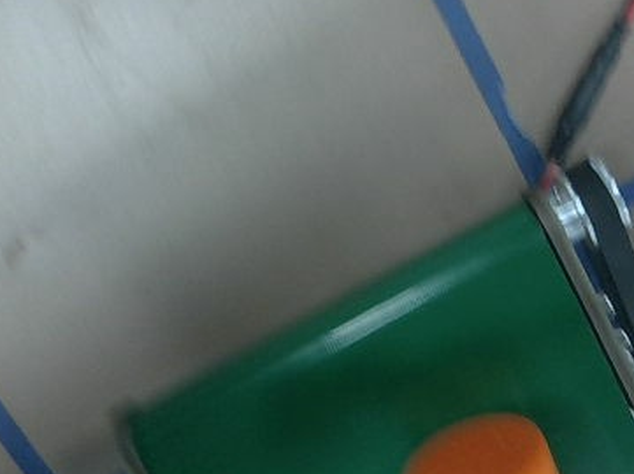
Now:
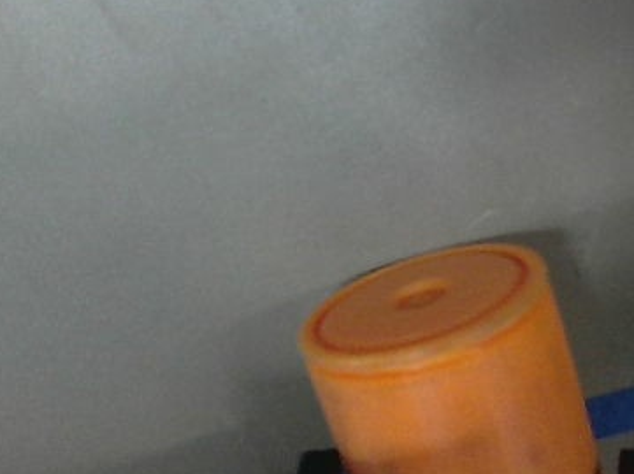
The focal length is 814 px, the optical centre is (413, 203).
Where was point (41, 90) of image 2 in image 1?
out of view
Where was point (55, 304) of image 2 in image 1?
out of view
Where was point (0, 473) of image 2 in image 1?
out of view
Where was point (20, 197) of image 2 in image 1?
out of view
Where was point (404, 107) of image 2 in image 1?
out of view
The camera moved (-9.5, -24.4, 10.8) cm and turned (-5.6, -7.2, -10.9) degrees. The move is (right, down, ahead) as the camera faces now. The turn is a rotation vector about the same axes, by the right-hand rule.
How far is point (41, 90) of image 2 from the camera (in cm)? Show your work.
In image 1: out of view, so can't triangulate
Depth by eye ≈ 16.3 cm
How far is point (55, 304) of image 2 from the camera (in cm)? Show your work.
In image 1: out of view, so can't triangulate
Depth by eye ≈ 17.6 cm
